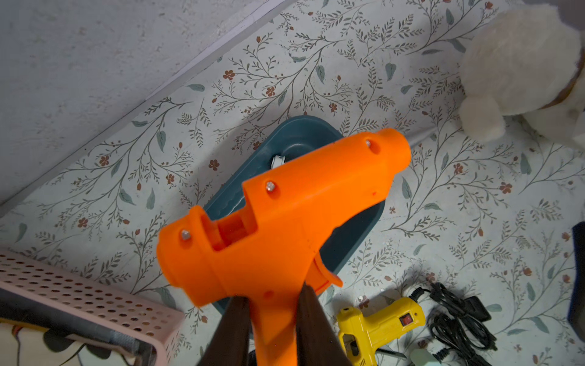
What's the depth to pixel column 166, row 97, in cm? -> 33.1 centimetres.
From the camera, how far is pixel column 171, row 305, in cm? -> 29.2 centimetres.
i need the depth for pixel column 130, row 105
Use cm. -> 33.1 centimetres.
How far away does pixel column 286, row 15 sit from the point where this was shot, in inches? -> 13.7 inches.
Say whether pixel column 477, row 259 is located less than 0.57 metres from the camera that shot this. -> Yes.
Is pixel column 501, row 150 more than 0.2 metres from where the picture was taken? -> Yes.
